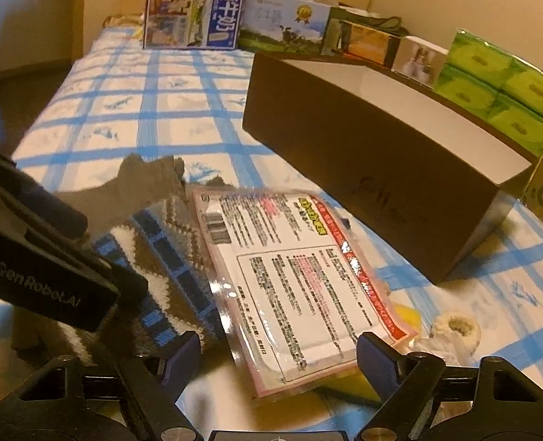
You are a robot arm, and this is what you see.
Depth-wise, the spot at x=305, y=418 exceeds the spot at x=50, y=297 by 87mm.
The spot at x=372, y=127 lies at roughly 309mm from the camera.
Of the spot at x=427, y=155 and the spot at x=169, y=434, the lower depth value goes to the spot at x=169, y=434.
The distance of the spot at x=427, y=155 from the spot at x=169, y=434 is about 282mm.
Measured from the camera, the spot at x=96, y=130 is 418mm away.
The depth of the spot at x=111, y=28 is 1145mm.
